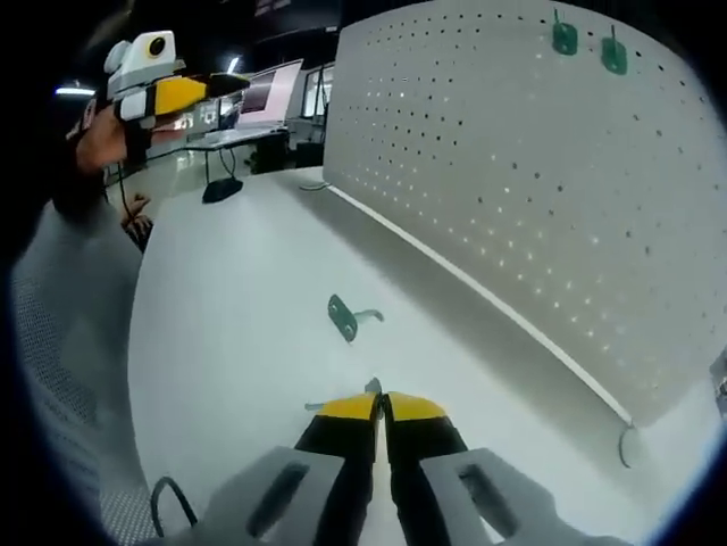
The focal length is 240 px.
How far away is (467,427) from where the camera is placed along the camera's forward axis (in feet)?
0.472

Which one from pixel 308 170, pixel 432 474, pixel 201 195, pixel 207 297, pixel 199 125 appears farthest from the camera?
pixel 199 125

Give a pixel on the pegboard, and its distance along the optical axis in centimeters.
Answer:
[511, 193], 20.2 centimeters

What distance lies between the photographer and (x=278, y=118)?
57.6 cm

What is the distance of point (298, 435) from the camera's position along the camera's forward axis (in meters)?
0.126

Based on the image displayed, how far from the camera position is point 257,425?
12.4cm

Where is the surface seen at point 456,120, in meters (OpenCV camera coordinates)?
(0.088, -0.178, 0.217)

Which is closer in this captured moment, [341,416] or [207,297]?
[341,416]

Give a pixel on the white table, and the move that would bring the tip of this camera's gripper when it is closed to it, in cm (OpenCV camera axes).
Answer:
(226, 319), offset (-14.9, -1.9, 6.0)

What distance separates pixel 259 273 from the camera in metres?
0.243

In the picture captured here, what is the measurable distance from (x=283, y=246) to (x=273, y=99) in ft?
2.124

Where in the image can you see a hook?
(369, 388)

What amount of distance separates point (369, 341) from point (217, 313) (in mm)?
146

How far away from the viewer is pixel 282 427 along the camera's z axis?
0.420ft

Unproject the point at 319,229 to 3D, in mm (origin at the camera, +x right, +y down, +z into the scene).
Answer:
(-83, -72, 338)

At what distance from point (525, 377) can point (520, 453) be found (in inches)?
3.04

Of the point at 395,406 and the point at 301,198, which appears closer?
the point at 395,406

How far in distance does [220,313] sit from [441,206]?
27.1 cm

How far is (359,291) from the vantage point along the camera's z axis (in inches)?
9.63

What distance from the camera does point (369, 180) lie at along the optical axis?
14.52 inches
